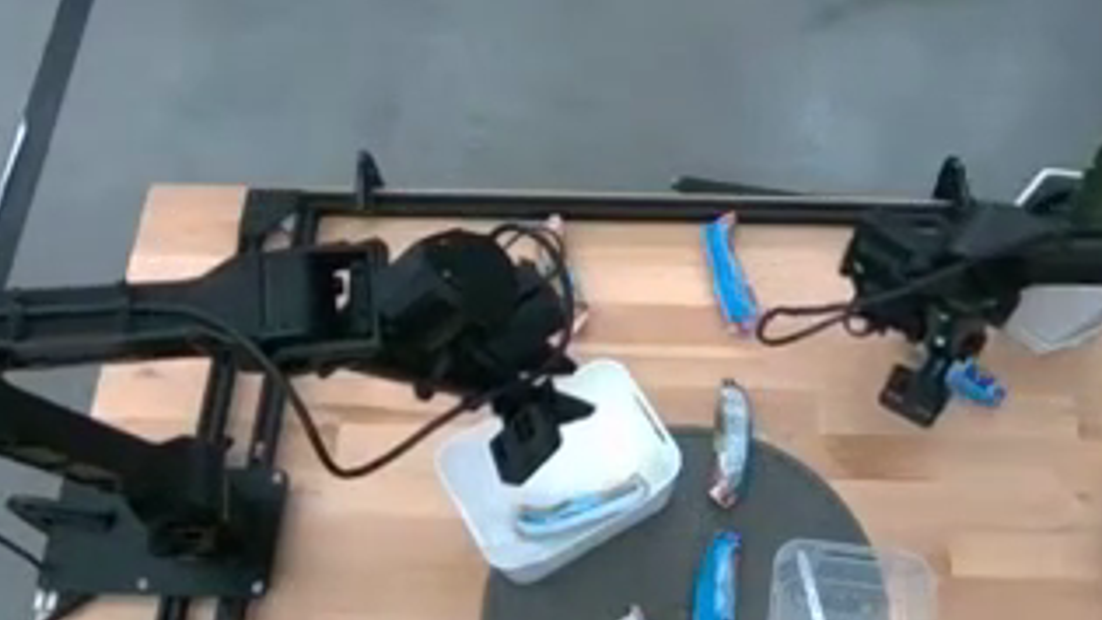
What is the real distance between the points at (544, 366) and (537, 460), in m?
0.129
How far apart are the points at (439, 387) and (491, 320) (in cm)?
6.0
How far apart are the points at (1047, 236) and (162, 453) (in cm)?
71.3
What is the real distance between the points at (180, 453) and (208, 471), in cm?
2.6
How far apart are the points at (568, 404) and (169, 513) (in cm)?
34.6
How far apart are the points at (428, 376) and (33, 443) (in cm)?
28.3
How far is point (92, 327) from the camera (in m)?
0.670
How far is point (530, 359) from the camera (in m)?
0.879
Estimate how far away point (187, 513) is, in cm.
90.2
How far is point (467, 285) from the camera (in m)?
0.695
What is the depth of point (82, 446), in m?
0.818
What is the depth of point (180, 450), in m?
0.914
